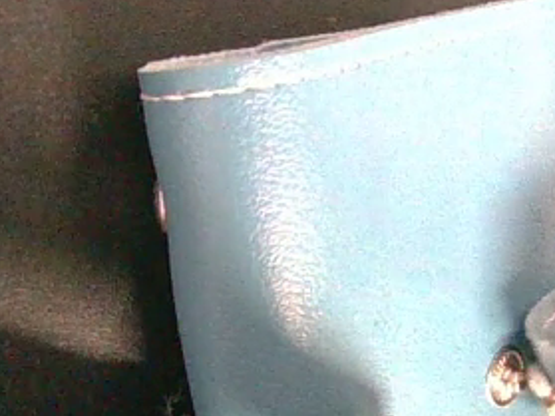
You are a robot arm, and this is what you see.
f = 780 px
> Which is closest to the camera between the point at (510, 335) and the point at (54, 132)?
The point at (54, 132)
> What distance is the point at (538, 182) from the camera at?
About 10.5 cm
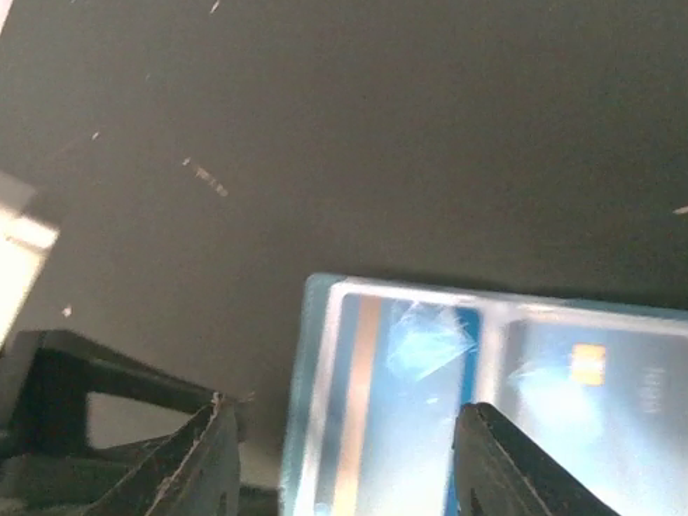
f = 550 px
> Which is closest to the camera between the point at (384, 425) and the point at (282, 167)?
The point at (384, 425)
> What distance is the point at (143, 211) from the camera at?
About 30.5 cm
